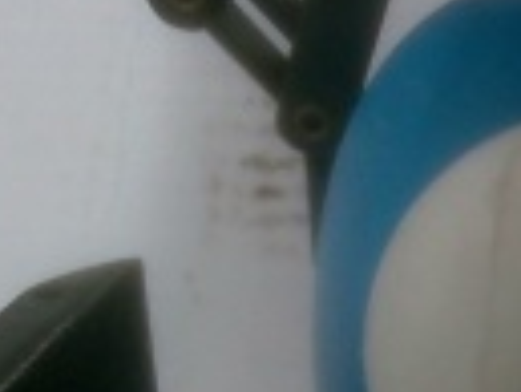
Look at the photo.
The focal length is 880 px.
Find out if pixel (316, 86) is farther than 4 centimeters from the camera yes
From where this photo was taken, how far away is pixel (75, 58)? Roughly is fine. ~37 centimeters
Next, the distance between pixel (21, 224) and pixel (316, 86). Roughly is fine. ~29 centimeters
How far off is pixel (50, 268) from whoever took this picture? Roughly is fine. ~36 centimeters
What's the range from the camera to pixel (21, 224)? Roughly is fine. ~37 centimeters
Tell me the distance from the viewpoint to pixel (172, 224). Roughly is fine. ~35 centimeters
